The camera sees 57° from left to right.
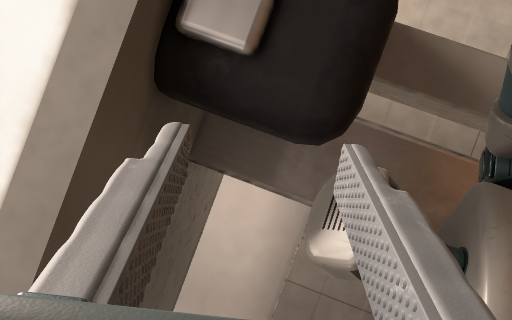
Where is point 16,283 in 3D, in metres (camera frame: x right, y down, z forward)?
(-0.328, 0.169, 0.653)

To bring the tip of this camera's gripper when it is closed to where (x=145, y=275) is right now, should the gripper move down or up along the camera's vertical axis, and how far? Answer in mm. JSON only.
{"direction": "down", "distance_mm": 32}

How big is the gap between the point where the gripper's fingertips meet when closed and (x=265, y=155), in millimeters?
1022

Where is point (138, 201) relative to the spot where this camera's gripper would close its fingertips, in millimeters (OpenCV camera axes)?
(-36, 12, -76)

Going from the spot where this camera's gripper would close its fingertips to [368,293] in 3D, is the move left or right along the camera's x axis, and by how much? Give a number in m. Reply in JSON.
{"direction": "right", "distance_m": 0.030}

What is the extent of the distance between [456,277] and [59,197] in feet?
2.041

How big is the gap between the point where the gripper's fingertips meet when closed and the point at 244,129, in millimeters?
1033

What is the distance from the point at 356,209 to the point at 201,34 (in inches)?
24.38

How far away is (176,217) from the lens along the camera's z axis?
4.521ft

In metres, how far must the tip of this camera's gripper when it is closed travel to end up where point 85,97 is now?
0.511

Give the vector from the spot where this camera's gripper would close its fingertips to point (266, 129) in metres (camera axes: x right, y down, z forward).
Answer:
(0.015, -0.053, 0.628)

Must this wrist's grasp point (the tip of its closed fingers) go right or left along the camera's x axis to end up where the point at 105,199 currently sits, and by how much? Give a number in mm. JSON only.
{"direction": "left", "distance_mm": 45}

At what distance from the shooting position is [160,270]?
4.684 ft

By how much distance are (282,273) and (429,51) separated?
1842mm

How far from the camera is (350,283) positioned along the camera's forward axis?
3186 mm

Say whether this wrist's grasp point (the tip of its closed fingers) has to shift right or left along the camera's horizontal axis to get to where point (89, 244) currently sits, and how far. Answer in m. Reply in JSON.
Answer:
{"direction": "left", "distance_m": 0.042}

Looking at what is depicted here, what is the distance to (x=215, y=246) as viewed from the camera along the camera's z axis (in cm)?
334.6

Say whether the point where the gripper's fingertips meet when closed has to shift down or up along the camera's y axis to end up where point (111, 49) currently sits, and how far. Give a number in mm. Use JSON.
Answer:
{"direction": "up", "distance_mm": 151}

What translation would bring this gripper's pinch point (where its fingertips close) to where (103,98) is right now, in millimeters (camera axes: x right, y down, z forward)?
(-214, -85, 450)

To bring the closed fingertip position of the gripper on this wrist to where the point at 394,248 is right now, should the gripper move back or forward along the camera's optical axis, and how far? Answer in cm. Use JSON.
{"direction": "back", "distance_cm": 8.1}
